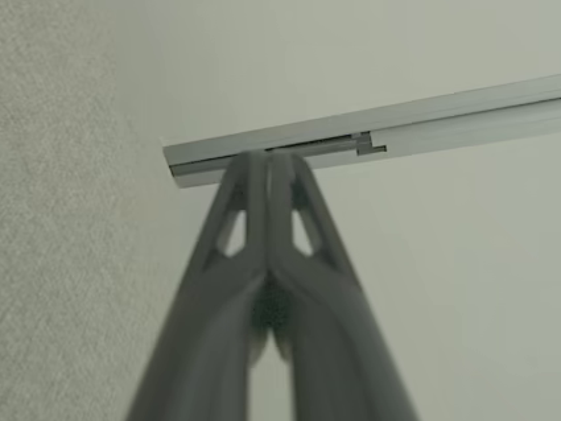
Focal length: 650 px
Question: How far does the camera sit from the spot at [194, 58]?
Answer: The distance between the lens and the spot at [194, 58] is 71 centimeters.

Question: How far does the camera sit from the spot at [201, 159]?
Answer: The distance between the lens and the spot at [201, 159] is 78 centimeters.

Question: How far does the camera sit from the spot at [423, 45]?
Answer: The distance between the lens and the spot at [423, 45] is 68 centimeters.

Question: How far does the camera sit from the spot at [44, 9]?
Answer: The distance between the lens and the spot at [44, 9] is 30 centimeters.

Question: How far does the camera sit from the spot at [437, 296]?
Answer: The distance between the lens and the spot at [437, 296] is 85 centimeters.

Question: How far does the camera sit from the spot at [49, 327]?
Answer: The distance between the lens and the spot at [49, 327] is 27 centimeters.

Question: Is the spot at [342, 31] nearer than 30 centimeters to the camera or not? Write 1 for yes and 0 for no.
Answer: 0

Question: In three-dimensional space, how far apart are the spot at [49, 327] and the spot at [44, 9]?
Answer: The distance of the spot at [49, 327] from the spot at [44, 9] is about 15 centimeters.

